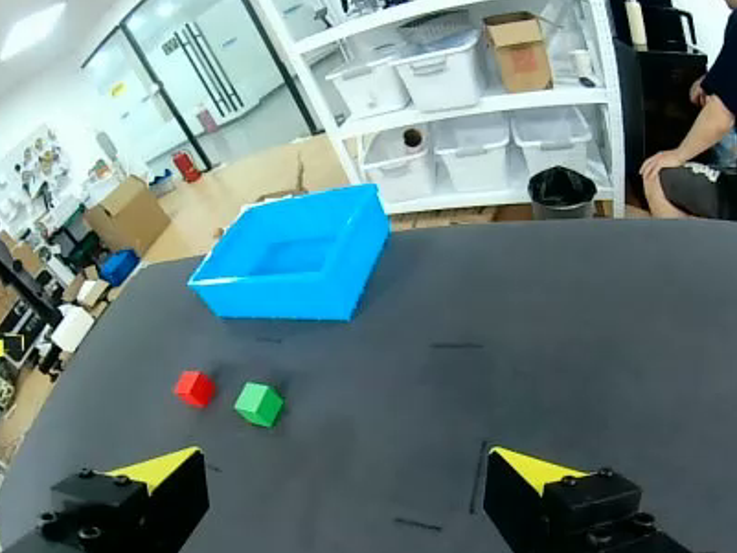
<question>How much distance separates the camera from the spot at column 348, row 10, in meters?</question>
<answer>1.213 meters</answer>
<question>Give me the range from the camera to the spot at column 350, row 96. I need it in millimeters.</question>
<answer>1449 millimeters</answer>
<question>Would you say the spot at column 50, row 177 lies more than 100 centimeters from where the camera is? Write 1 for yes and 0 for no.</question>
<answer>1</answer>
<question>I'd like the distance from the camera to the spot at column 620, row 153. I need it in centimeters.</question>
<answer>116.6 centimeters</answer>
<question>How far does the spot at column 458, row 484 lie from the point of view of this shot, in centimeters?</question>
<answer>24.3 centimeters</answer>
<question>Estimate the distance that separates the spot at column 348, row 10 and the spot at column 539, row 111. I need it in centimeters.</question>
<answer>86.2 centimeters</answer>
